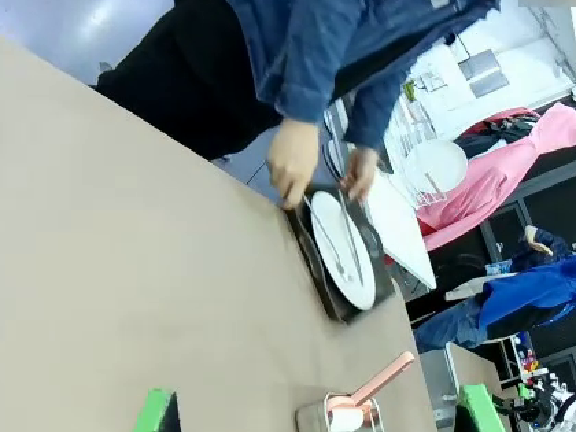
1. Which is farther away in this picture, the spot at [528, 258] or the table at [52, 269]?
The spot at [528, 258]
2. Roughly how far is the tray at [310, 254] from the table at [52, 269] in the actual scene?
0.53 m
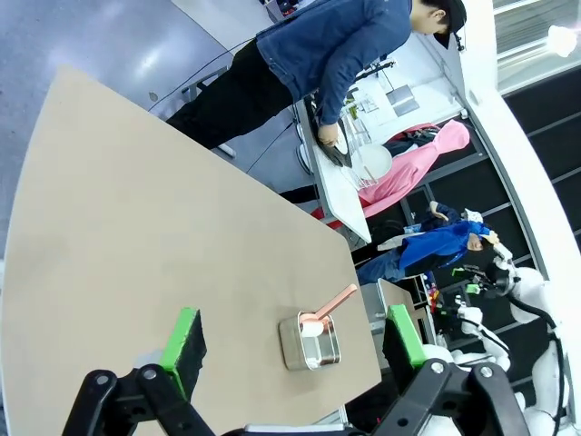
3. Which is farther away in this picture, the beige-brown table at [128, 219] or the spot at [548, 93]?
The spot at [548, 93]
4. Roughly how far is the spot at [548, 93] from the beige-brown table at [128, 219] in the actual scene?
5.10 m
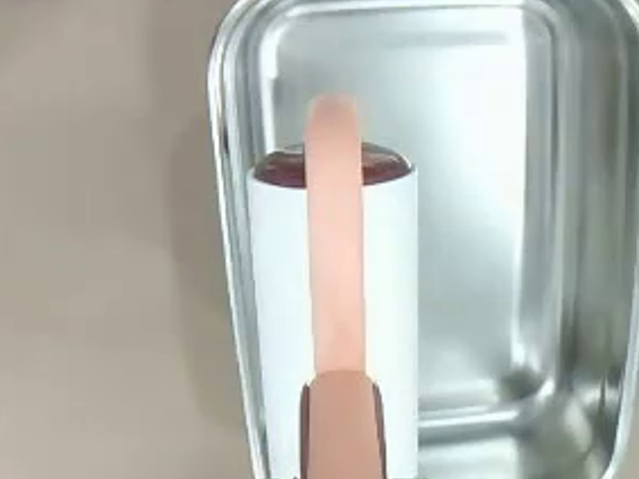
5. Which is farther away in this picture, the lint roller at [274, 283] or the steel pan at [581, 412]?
The steel pan
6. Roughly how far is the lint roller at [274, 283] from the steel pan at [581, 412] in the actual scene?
0.15 m
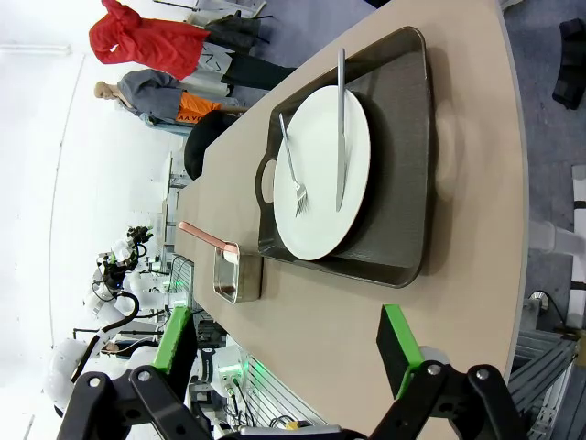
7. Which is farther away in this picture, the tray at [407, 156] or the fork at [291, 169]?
The fork
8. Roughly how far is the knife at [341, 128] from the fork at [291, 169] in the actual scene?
0.14 m
